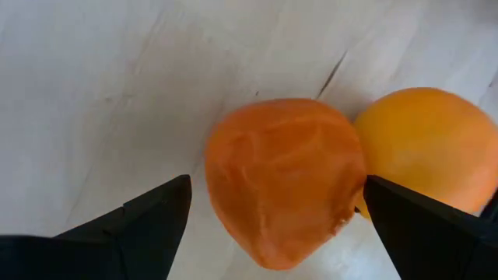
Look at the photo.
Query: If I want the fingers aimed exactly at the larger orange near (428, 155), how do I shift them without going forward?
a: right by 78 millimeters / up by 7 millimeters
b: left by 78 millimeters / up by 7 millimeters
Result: a
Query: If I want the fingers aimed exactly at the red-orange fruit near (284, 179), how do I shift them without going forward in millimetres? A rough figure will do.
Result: right by 2 millimeters / up by 11 millimeters
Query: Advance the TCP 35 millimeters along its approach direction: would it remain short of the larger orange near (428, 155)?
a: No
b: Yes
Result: a
